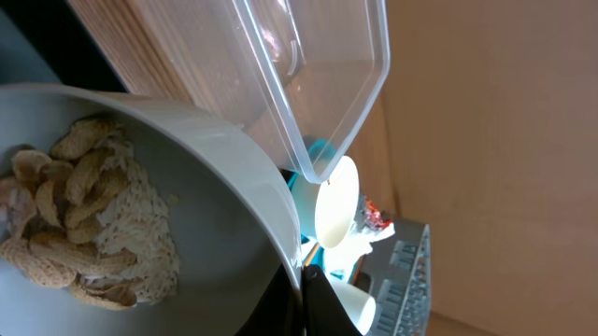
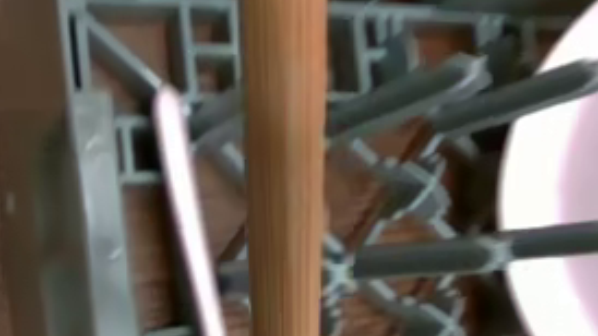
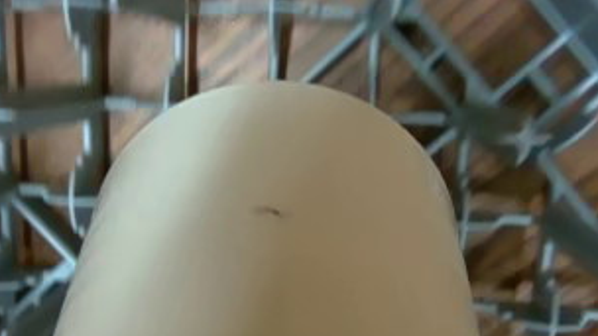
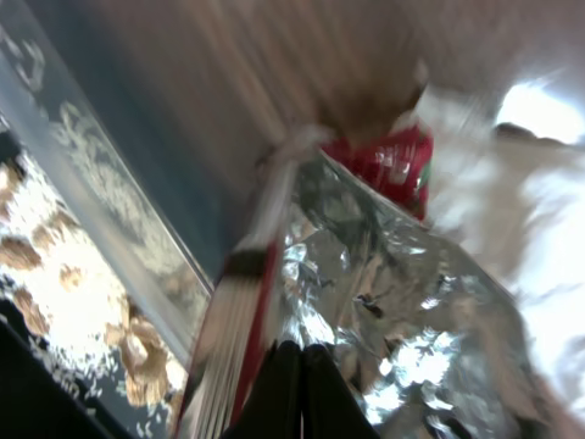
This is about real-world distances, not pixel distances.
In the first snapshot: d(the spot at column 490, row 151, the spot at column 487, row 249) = 33.6 centimeters.
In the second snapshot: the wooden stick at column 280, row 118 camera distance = 6.9 centimeters.
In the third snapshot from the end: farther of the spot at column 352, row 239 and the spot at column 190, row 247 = The spot at column 352, row 239.
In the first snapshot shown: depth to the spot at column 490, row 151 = 58.1 centimeters.
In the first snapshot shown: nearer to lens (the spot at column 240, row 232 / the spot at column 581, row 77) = The spot at column 240, row 232.
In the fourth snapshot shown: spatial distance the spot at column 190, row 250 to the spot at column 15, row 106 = 10.7 centimeters.
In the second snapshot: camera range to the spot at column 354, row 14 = 28.1 centimeters.
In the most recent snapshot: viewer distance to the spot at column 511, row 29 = 13.3 centimeters.
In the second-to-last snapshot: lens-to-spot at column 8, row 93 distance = 25.8 centimeters.
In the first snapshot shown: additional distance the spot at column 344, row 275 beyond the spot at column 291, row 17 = 18.8 centimeters.
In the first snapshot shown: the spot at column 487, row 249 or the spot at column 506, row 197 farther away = The spot at column 487, row 249.
